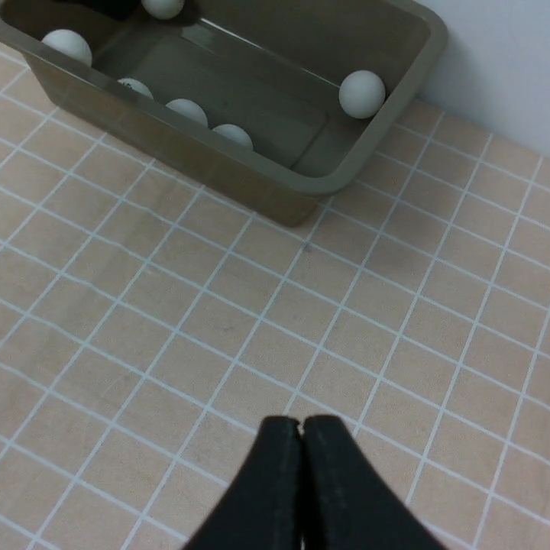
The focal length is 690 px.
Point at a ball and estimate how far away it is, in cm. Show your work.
Location: (363, 88)
Opposite edges: (362, 70), (362, 118)
Size in the image = 118 - 70 = 48 px
True size ≈ 3.9 cm
Distance from the camera = focal length × true size / size in the image = 690 × 3.9 / 48 = 56.1 cm
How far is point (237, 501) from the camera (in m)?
0.09
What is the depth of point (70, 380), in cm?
46.0
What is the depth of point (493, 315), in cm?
52.7
